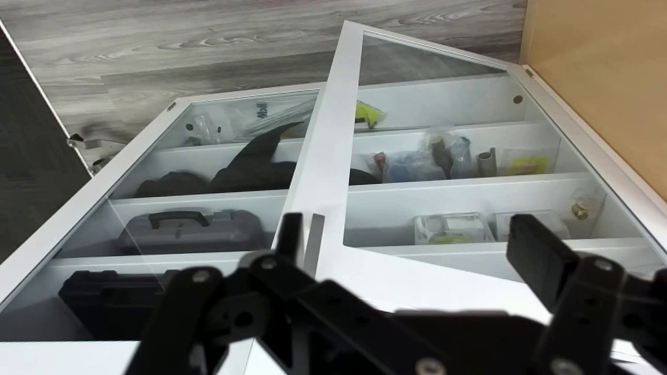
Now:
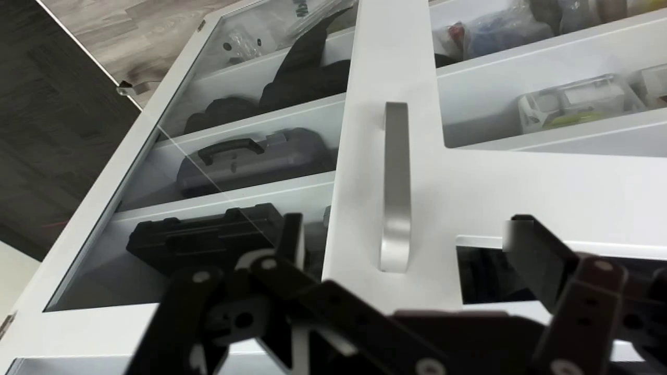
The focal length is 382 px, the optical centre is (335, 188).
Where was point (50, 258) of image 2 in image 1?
out of view
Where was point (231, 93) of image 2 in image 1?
[186, 169]
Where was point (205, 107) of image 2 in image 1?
[159, 176]
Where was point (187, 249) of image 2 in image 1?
[118, 301]
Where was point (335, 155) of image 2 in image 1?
[270, 240]
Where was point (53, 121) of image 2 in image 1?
out of view
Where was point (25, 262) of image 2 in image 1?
out of view
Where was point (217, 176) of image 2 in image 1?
[160, 239]
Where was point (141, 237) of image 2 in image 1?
[76, 285]
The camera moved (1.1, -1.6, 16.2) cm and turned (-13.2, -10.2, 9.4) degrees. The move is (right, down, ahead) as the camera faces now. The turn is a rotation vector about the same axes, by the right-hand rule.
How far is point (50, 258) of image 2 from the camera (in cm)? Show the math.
Same point in image 1: out of view, so can't triangulate
Depth by eye ≈ 67.9 cm
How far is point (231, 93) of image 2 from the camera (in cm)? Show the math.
Same point in image 1: (186, 169)
Lens distortion: small
With the camera's turn undone = (186, 169) rotated by (13.2, 10.2, -9.4) degrees = (248, 101)
Parallax in x = 248 - 231 = 17 px
Pixels from centre = 248 - 335 = -87 px
Depth = (focal length · move right - pixels from centre · move ahead) / parallax = (382 · 1.1 - (-87) · 16.2) / 17 = (420.2 - (-1409.4)) / 17 = 1829.6 / 17 = 107.6 cm
